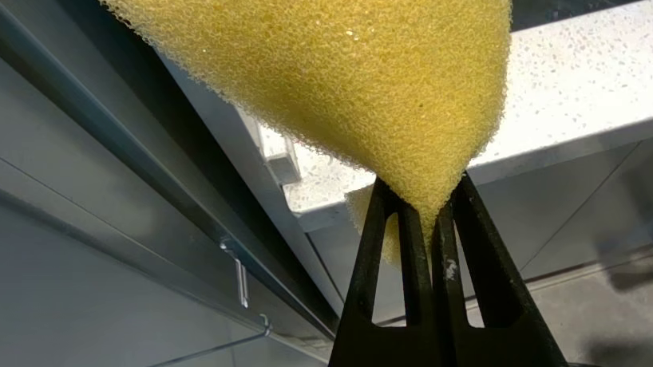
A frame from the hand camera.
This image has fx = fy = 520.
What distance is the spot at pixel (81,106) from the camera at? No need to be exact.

I'd say 21 cm.

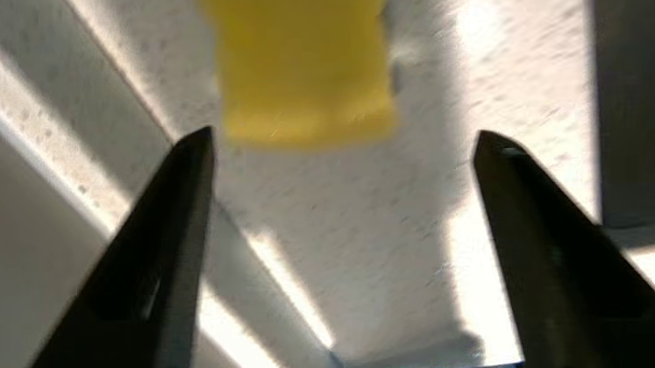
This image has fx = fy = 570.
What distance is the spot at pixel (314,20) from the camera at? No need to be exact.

I'd say 17 cm.

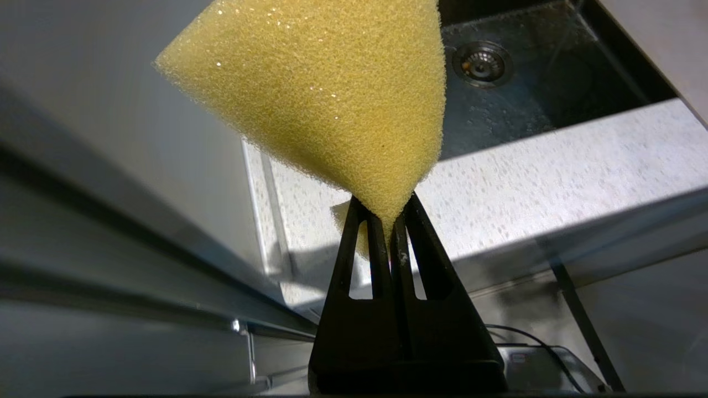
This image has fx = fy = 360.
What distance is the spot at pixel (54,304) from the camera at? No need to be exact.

I'd say 14 cm.

